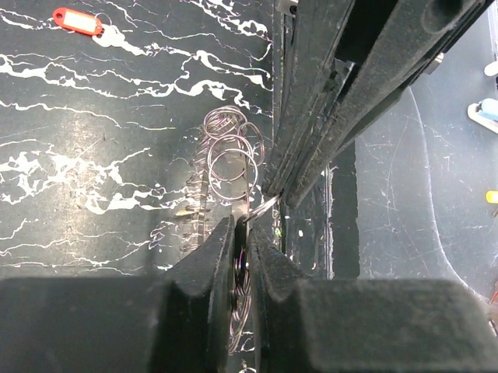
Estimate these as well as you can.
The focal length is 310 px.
How far must the arm move sideways so the gripper is aligned with the red key at <68, 19> (cm)? left 19.1 cm
Camera-to-red key at <68, 19> range (cm)? about 32.7 cm
